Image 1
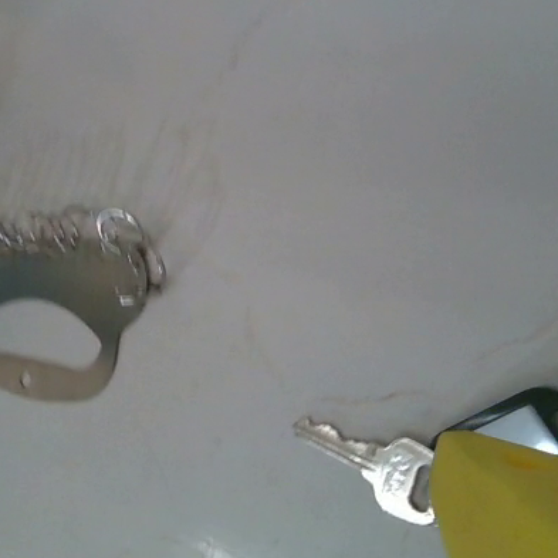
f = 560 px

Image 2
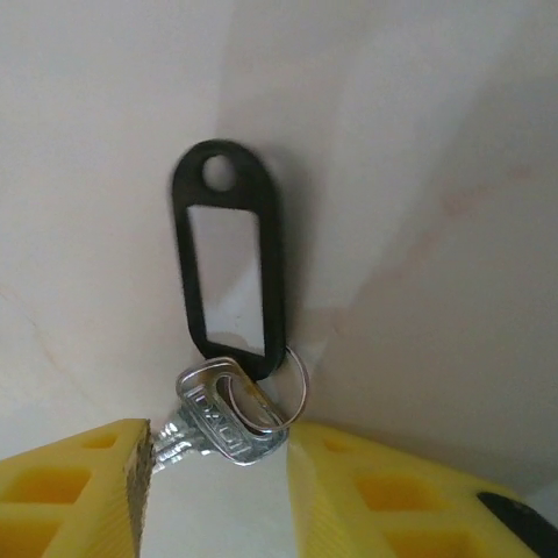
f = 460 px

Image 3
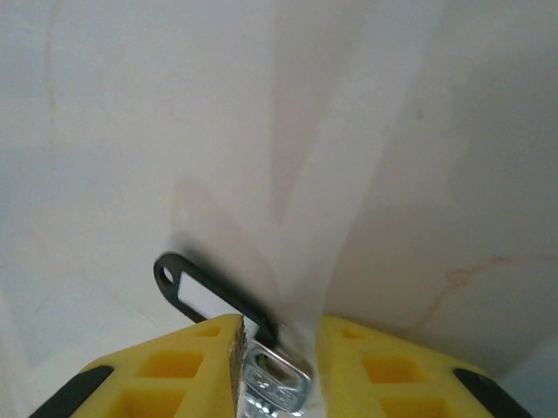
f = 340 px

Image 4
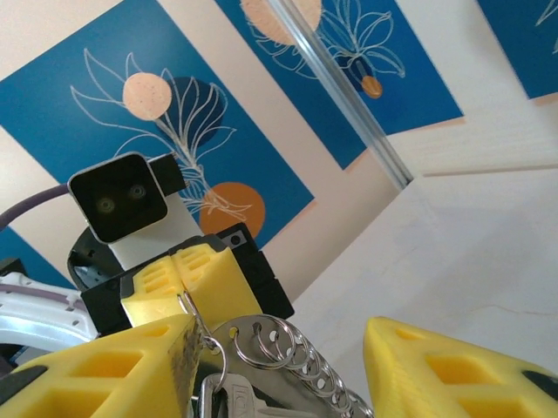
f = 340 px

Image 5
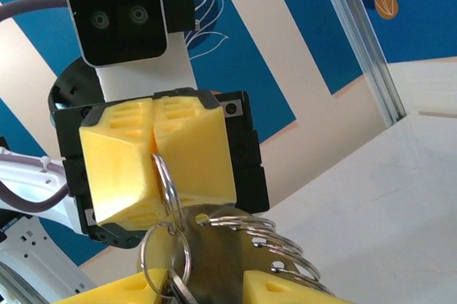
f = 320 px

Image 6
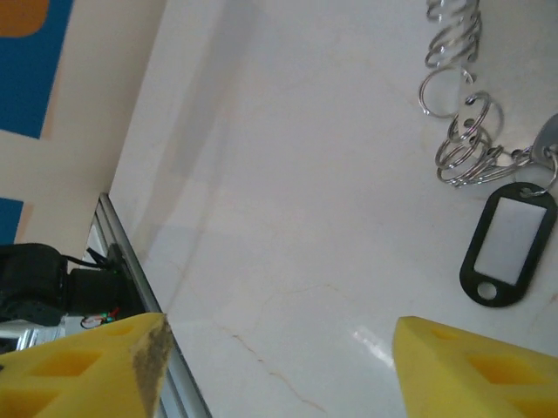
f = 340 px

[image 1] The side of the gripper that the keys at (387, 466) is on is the right.
